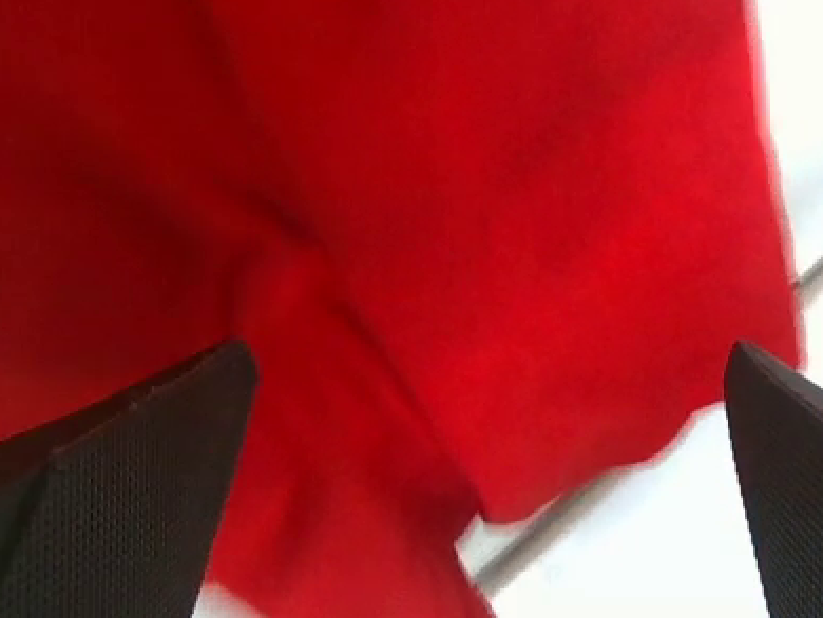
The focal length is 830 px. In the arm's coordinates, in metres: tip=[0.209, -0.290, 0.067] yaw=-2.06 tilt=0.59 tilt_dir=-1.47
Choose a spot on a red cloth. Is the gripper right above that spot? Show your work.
Red cloth: pixel (332, 55)
Going straight down, the gripper lands at: (387, 232)
Offset right in the picture ~ -0.008 m
Offset up in the picture ~ 0.041 m
Picture right, in the arm's axes = (cos(yaw), sin(yaw)) = (cos(-2.06), sin(-2.06)) = (-0.470, -0.883)
Picture up, in the arm's axes = (-sin(yaw), cos(yaw)) = (0.883, -0.470)
Move = offset right * picture right + offset up * picture up = -0.008 * (-0.470, -0.883) + 0.041 * (0.883, -0.470) = (0.040, -0.012) m
New position = tip + move = (0.209, -0.290) + (0.040, -0.012) = (0.249, -0.302) m
Distance to move = sqrt(0.040**2 + (-0.012)**2) = 0.042 m
Lined up (within 0.02 m)? 0.042 >= 0.02, so no
